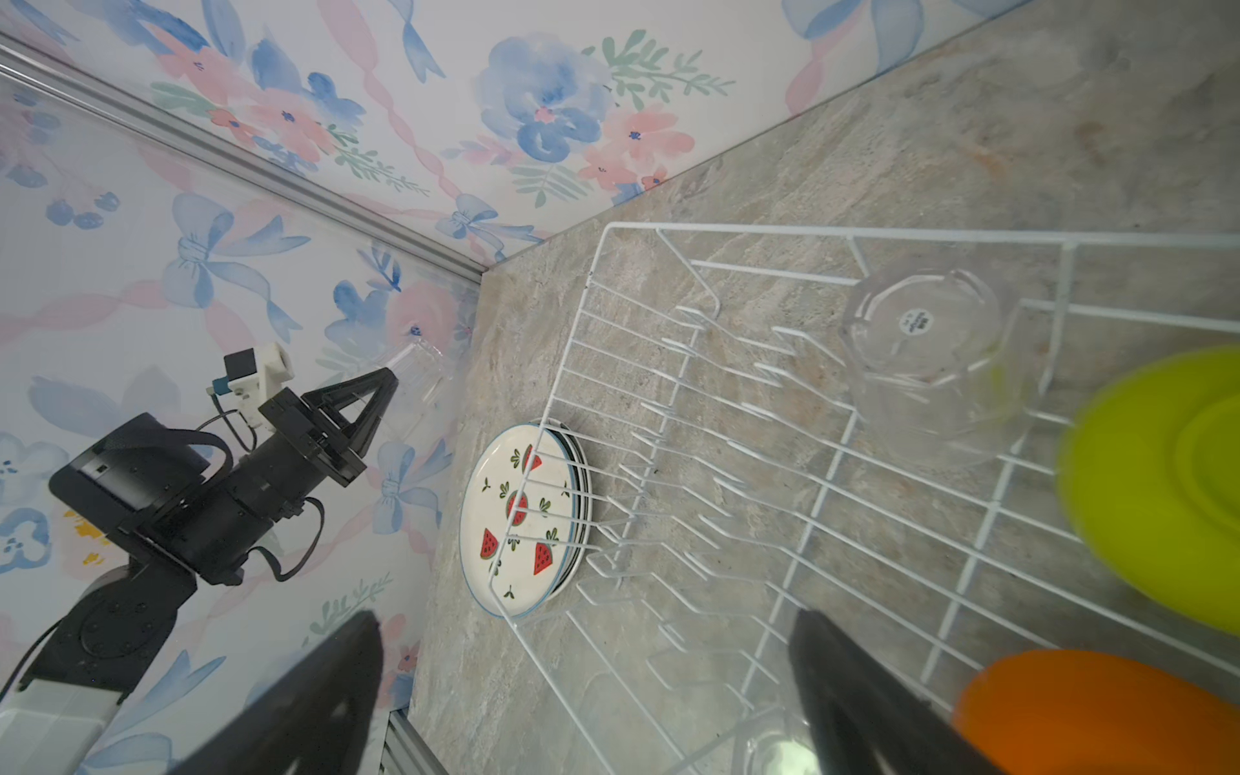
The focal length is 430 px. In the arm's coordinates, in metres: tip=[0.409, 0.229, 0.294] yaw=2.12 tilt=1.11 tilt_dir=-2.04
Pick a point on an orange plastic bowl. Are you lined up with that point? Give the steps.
Orange plastic bowl: at (1056, 712)
Going straight down, the gripper lands at: (898, 600)
Offset right in the picture: about 0.060 m
Offset up in the picture: about -0.036 m
Picture right, in the arm's axes = (cos(yaw), sin(yaw)) = (cos(2.12), sin(2.12)) = (-0.522, 0.853)
Picture up, in the arm's axes = (-sin(yaw), cos(yaw)) = (-0.853, -0.522)
Move = offset right * picture right + offset up * picture up = 0.060 * (-0.522, 0.853) + (-0.036) * (-0.853, -0.522) = (-0.001, 0.070) m
New position = tip + move = (0.409, 0.229) + (-0.001, 0.070) = (0.408, 0.299) m
Distance to move = sqrt((-0.001)^2 + 0.070^2) = 0.070 m
Lined up (within 0.02 m)? 0.070 >= 0.02, so no
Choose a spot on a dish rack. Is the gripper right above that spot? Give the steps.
Dish rack: at (759, 515)
Going straight down, the gripper lands at: (898, 600)
Offset right in the picture: about -0.080 m
Offset up in the picture: about 0.056 m
Picture right, in the arm's axes = (cos(yaw), sin(yaw)) = (cos(2.12), sin(2.12)) = (-0.522, 0.853)
Picture up, in the arm's axes = (-sin(yaw), cos(yaw)) = (-0.853, -0.522)
Move = offset right * picture right + offset up * picture up = -0.080 * (-0.522, 0.853) + 0.056 * (-0.853, -0.522) = (-0.006, -0.097) m
New position = tip + move = (0.409, 0.229) + (-0.006, -0.097) = (0.403, 0.132) m
Distance to move = sqrt((-0.006)^2 + (-0.097)^2) = 0.097 m
Lined up (within 0.02 m)? 0.097 >= 0.02, so no
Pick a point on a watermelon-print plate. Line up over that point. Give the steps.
Watermelon-print plate: at (527, 569)
Going straight down, the gripper lands at: (898, 600)
Offset right in the picture: about -0.343 m
Offset up in the picture: about 0.025 m
Picture right, in the arm's axes = (cos(yaw), sin(yaw)) = (cos(2.12), sin(2.12)) = (-0.522, 0.853)
Picture up, in the arm's axes = (-sin(yaw), cos(yaw)) = (-0.853, -0.522)
Move = offset right * picture right + offset up * picture up = -0.343 * (-0.522, 0.853) + 0.025 * (-0.853, -0.522) = (0.158, -0.306) m
New position = tip + move = (0.409, 0.229) + (0.158, -0.306) = (0.567, -0.077) m
Distance to move = sqrt(0.158^2 + (-0.306)^2) = 0.344 m
Lined up already (within 0.02 m)? 0.344 >= 0.02, so no
